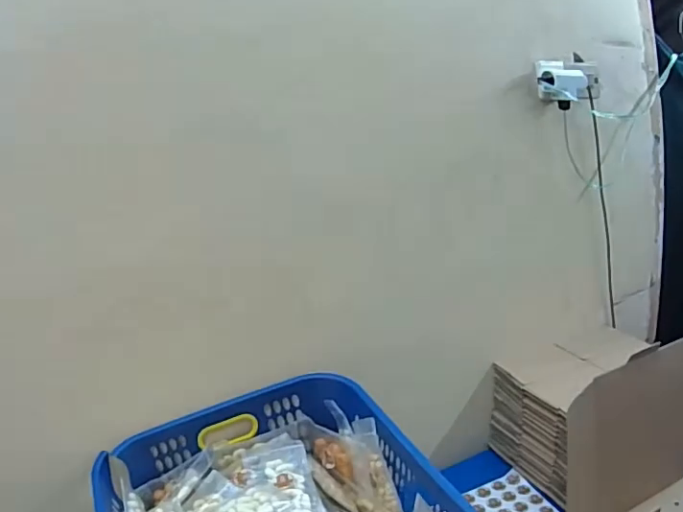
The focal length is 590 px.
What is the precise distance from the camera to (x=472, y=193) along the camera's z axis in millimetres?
1082

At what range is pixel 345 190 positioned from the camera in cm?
93.7

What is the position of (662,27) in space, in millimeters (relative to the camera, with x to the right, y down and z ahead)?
(829, -623, 1270)

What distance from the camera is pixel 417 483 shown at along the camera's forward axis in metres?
0.759

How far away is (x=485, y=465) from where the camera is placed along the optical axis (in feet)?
3.976

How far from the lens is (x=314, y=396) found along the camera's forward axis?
37.67 inches

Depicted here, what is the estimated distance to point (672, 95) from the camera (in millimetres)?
1329

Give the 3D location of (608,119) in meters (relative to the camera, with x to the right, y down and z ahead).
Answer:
(0.604, -0.332, 1.210)

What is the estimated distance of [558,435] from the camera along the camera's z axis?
1.048m

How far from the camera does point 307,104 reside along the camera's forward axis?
2.842 feet

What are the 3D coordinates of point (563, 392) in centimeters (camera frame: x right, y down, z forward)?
(44.6, 24.7, 108.7)

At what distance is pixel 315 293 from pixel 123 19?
0.518 metres

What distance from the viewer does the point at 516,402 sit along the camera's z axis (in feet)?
3.777
